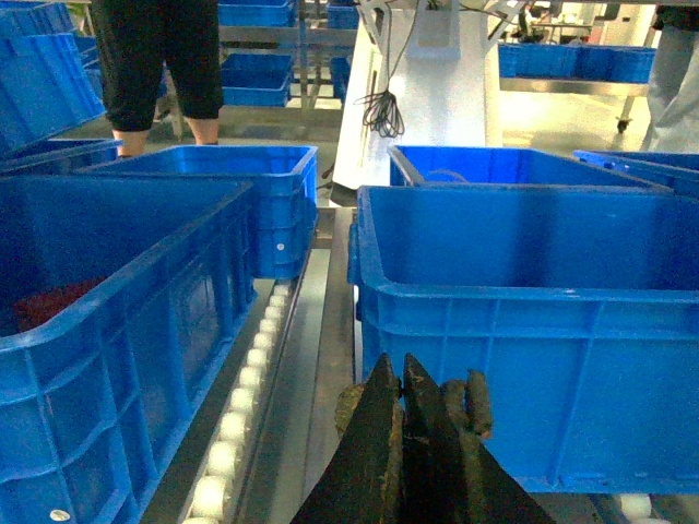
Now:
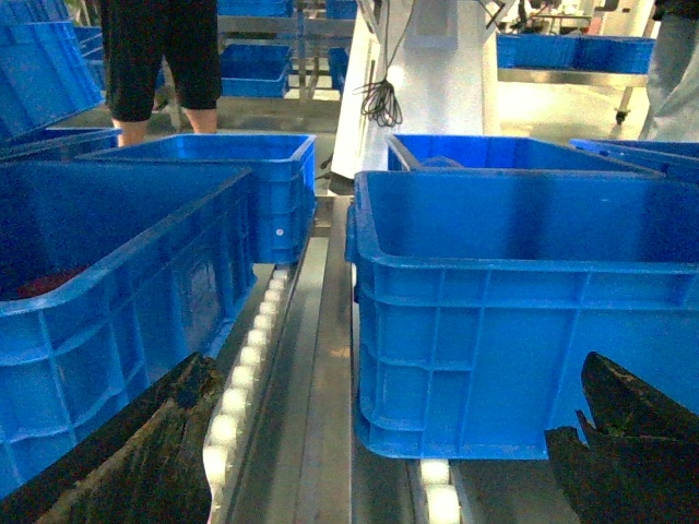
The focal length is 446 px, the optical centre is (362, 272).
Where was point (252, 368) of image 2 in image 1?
[252, 390]
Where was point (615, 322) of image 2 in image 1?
[629, 352]
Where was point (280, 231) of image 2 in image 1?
[281, 246]
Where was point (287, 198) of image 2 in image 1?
[288, 212]
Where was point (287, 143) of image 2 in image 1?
[289, 155]
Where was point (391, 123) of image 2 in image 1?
[393, 134]
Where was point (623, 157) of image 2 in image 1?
[628, 170]
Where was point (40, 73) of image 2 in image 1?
[41, 86]
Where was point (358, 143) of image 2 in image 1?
[360, 153]
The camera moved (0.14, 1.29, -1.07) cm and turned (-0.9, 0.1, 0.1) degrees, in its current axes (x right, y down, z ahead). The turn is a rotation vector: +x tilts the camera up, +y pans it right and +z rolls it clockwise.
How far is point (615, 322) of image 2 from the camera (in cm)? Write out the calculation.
In image 1: (629, 352)
Lens distortion: small
With the camera's turn undone = (629, 352) rotated by (0.9, -0.1, -0.1) degrees = (627, 344)
Parallax in y = 344 − 322 = 22 px
Pixels from centre = 344 − 272 = 72 px
Depth = (focal length × move down − pixels from centre × move ahead) / parallax = (446 × 1.29 − 72 × (-1.07)) / 22 = (575.34 − (-77.04)) / 22 = 652.38 / 22 = 29.7 cm
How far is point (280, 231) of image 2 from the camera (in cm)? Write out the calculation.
In image 1: (281, 246)
Lens distortion: small
With the camera's turn undone = (281, 246) rotated by (0.9, -0.1, -0.1) degrees = (280, 239)
Parallax in y = 239 − 231 = 8 px, too small to triangulate
Depth ≈ 66.7 cm
